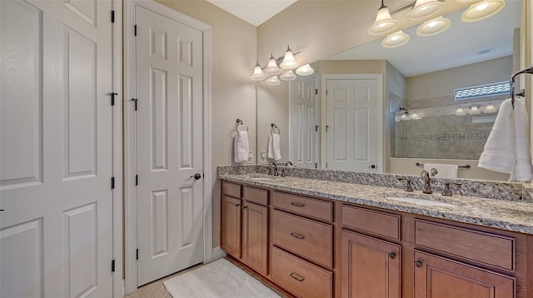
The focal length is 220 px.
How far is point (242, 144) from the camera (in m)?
2.59
